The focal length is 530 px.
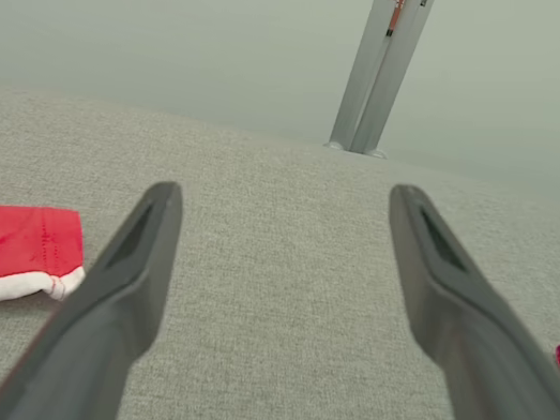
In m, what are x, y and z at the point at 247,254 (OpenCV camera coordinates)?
(-0.019, 0.026, 0.311)

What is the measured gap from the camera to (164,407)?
0.223 meters

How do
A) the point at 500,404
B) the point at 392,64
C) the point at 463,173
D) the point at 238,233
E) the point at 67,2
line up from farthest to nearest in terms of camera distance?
the point at 463,173 → the point at 392,64 → the point at 67,2 → the point at 238,233 → the point at 500,404

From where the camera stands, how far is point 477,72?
75.7cm

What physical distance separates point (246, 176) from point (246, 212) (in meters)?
0.050

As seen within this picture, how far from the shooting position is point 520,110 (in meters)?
0.791

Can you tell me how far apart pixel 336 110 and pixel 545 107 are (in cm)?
31.7

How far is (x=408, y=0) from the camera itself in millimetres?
700

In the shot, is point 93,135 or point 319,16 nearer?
point 93,135

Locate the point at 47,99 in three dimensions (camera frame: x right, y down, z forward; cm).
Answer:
(-20.1, -9.6, 44.0)

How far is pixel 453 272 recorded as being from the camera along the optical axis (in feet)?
0.274

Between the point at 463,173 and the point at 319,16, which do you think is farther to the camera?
the point at 463,173

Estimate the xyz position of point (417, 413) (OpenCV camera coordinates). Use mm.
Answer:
(63, 94, 250)

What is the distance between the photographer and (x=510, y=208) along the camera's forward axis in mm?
464

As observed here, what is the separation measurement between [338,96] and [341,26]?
10.5 centimetres

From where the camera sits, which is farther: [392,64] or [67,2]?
[392,64]

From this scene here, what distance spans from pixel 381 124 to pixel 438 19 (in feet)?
0.564

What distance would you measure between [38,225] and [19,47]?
56.2 centimetres

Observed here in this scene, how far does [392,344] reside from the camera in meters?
0.281

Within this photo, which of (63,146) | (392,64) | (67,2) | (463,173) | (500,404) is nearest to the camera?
(500,404)

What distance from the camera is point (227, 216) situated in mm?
338

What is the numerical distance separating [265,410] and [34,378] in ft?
0.598

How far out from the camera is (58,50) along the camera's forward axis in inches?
28.20
